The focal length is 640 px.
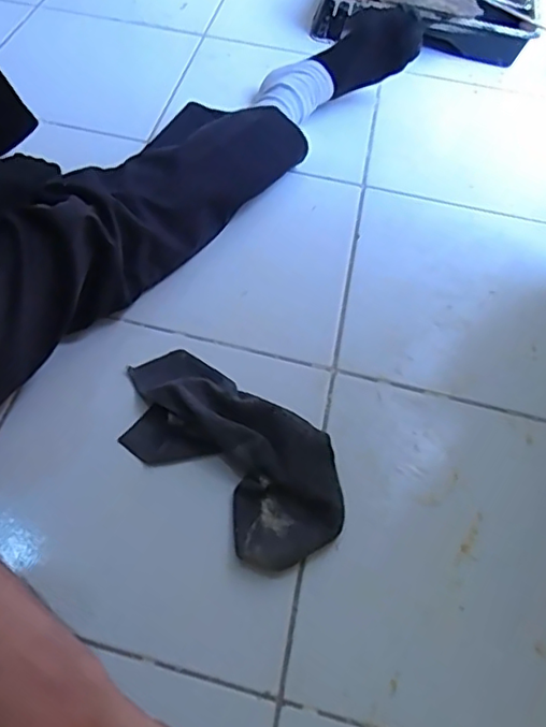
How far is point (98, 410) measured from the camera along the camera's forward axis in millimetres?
615

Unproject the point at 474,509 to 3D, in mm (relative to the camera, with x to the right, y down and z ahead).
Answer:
(179, 128, 611)

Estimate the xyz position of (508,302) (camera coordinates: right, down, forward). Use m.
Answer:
(0.269, -0.073, 0.756)

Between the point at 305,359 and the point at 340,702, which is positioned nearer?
the point at 340,702

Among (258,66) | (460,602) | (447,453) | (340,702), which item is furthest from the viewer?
(258,66)

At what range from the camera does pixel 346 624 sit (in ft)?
1.774

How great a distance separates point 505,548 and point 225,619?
0.250 meters

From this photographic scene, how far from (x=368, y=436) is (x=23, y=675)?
38.7cm

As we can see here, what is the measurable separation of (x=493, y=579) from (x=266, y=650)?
0.663ft

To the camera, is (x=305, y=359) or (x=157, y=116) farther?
(x=157, y=116)

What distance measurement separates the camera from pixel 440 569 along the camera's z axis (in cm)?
57.7

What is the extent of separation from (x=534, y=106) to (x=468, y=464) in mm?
615

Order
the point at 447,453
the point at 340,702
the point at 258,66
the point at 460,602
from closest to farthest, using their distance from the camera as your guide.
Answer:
the point at 340,702
the point at 460,602
the point at 447,453
the point at 258,66

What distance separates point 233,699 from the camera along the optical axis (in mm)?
507

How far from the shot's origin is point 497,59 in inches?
40.14

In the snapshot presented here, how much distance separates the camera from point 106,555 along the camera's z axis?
1.801ft

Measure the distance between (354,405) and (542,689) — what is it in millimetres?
266

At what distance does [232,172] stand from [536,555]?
502 mm

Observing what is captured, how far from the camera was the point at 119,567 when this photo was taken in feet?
1.789

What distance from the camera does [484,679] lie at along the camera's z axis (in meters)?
0.535

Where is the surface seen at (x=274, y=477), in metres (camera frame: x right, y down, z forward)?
(0.000, 0.098, 0.578)

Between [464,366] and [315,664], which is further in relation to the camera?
[464,366]

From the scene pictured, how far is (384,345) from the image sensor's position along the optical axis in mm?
699
